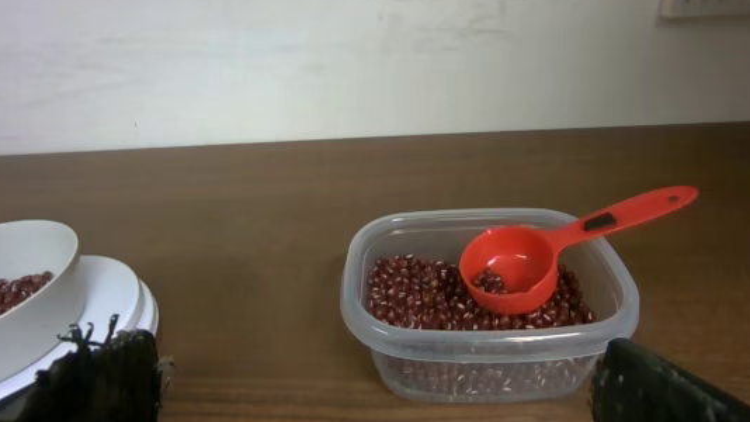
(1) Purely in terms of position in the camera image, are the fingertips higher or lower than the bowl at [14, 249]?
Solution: In the camera image, the fingertips appear lower than the bowl at [14, 249].
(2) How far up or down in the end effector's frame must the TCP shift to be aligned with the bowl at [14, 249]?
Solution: The up/down move of the end effector in its own frame that lines it up with the bowl at [14, 249] is 9.8 centimetres down.
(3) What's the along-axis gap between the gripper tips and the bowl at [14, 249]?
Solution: 19.7 centimetres along the approach axis.
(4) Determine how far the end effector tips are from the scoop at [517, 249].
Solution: 22.7 centimetres from the fingertips.
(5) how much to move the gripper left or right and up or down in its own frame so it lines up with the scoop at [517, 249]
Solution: Move the gripper 8.8 centimetres right and 9.0 centimetres down.
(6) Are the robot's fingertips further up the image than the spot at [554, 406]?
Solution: Yes.
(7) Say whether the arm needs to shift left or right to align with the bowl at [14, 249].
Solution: Left, as far as I can tell.
